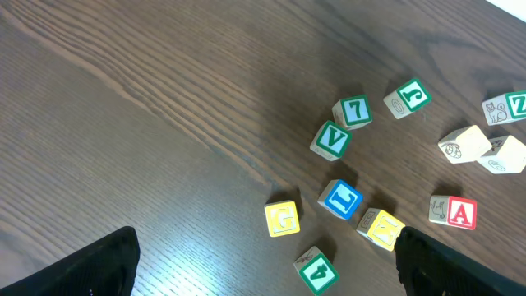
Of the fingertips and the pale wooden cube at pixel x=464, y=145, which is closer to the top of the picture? the pale wooden cube at pixel x=464, y=145
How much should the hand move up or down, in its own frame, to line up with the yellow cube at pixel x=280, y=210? down: 9.8 cm
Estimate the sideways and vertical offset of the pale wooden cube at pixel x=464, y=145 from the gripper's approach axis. right: 21.2 cm, down: 4.8 cm
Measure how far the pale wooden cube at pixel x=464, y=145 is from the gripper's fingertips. 28.4 cm
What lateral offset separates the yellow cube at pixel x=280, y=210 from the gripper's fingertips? right: 1.6 cm
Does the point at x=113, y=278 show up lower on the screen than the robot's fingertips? yes
